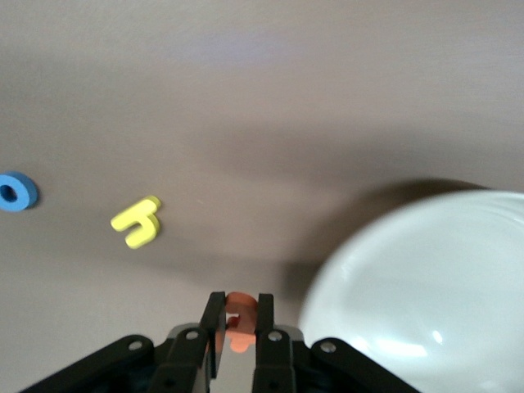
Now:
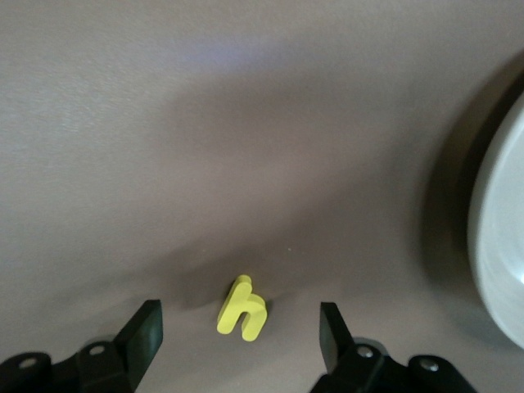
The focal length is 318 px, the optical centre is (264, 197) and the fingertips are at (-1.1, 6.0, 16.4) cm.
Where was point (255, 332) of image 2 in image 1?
[137, 242]
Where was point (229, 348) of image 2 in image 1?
[111, 242]
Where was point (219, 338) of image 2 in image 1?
[108, 229]
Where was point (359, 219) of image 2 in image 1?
[263, 213]
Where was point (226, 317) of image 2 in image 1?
[122, 218]
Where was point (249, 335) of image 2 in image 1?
[132, 242]
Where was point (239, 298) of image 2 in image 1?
[141, 210]
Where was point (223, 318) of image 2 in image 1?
[119, 217]
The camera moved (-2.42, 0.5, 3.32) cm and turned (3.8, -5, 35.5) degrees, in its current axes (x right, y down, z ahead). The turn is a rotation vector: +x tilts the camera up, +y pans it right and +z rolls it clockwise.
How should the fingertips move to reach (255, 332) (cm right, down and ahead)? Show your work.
In image 1: (137, 242)
Lens distortion: small
Corrected for the turn = (137, 242) rotated by (-3.8, 5, -35.5) degrees = (220, 318)
Shift in x = 220 - 255 = -35 px
Pixels from centre = 220 - 264 = -44 px
Depth = (focal length * move right - pixels from centre * move ahead) / shift = (318 * (-2.42) - (-44) * 3.32) / (-35) = (-769.56 - (-146.08)) / (-35) = -623.48 / (-35) = 17.8 cm
Right of the camera = (x - centre x) * depth / focal length = (255 - 264) * 17.8 / 318 = -0.5 cm
Down from the camera = (y - centre y) * depth / focal length = (332 - 197) * 17.8 / 318 = 7.6 cm
Offset = (right, down, depth) - fingertips = (-0.5, 7.6, 17.8) - (-1.1, 6.0, 16.4) = (0.6, 1.6, 1.4) cm
Between the fingers? no
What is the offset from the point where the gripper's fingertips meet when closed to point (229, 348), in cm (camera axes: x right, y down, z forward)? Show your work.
In image 1: (111, 242)
Lens distortion: small
Corrected for the turn = (111, 242) rotated by (-3.8, 5, -35.5) degrees = (199, 333)
Shift in x = 199 - 229 = -30 px
Pixels from centre = 199 - 264 = -65 px
Depth = (focal length * move right - pixels from centre * move ahead) / shift = (318 * (-2.42) - (-65) * 3.32) / (-30) = (-769.56 - (-215.8)) / (-30) = -553.76 / (-30) = 18.5 cm
Right of the camera = (x - centre x) * depth / focal length = (229 - 264) * 18.5 / 318 = -2.0 cm
Down from the camera = (y - centre y) * depth / focal length = (348 - 197) * 18.5 / 318 = 8.8 cm
Offset = (right, down, depth) - fingertips = (-2.0, 8.8, 18.5) - (-1.1, 6.0, 16.4) = (-0.9, 2.8, 2.1) cm
Between the fingers? no
